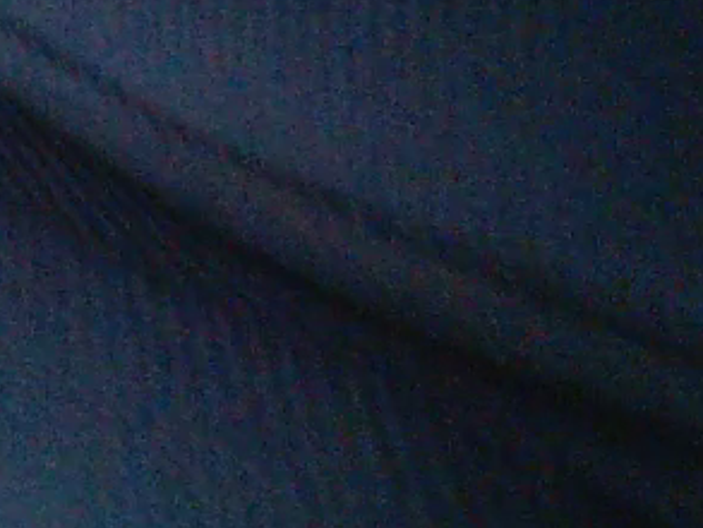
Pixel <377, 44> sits 0.09 metres from the camera.
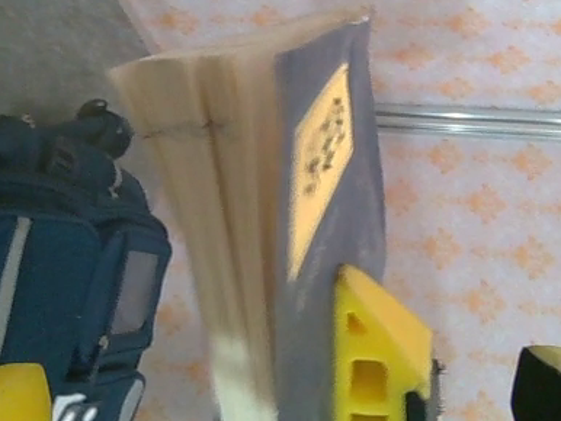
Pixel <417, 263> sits 0.81 metres from the camera.
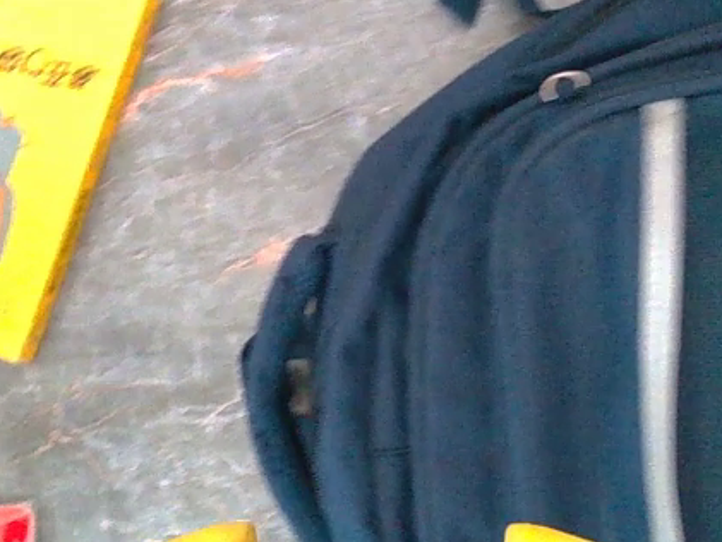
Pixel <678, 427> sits 0.21 metres from the camera.
